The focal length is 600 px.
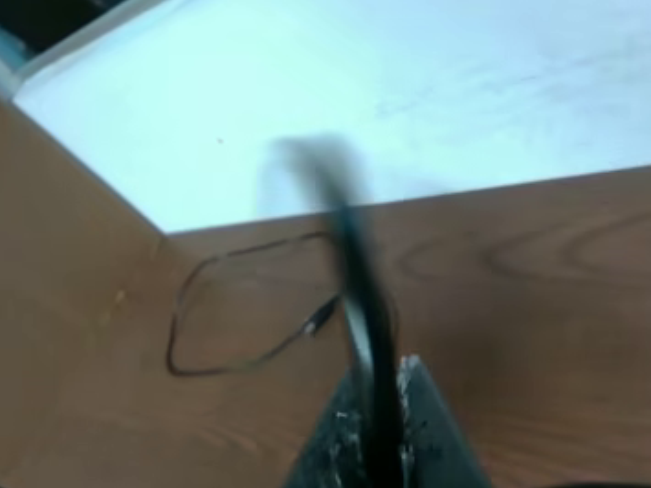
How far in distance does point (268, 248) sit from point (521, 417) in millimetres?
502

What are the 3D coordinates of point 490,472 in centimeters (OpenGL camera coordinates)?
(13.6, -18.7, -49.0)

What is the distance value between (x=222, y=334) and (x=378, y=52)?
447 millimetres

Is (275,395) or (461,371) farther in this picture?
(275,395)

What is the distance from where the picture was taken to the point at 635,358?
1.552ft

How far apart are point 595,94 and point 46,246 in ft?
2.870

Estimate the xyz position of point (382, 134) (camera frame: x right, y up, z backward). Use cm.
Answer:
(6.9, 13.0, -70.1)

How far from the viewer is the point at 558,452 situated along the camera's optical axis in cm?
46.7

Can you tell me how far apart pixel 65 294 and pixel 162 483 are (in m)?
0.440

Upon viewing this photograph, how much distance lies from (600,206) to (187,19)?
19.61 inches

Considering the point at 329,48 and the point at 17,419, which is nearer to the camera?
the point at 329,48

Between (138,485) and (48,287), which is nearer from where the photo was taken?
(138,485)

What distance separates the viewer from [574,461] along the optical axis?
454mm

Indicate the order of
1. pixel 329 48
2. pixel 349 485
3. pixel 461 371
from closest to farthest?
pixel 349 485 < pixel 461 371 < pixel 329 48

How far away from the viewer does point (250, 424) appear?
699 mm

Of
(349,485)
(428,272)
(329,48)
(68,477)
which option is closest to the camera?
(349,485)

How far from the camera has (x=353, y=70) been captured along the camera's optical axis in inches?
25.17

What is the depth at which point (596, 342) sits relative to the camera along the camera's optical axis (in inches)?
19.76

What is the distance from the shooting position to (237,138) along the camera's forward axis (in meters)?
0.826

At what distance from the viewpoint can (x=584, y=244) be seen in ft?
1.865

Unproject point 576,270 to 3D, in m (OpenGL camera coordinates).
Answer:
(0.242, -0.026, -0.557)

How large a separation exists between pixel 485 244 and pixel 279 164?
32.3 cm

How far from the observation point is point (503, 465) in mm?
488
